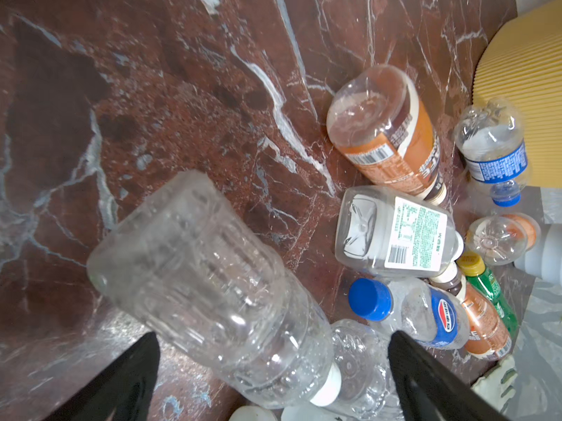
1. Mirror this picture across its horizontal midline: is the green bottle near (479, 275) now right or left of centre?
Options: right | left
right
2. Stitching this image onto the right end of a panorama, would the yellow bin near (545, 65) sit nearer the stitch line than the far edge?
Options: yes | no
no
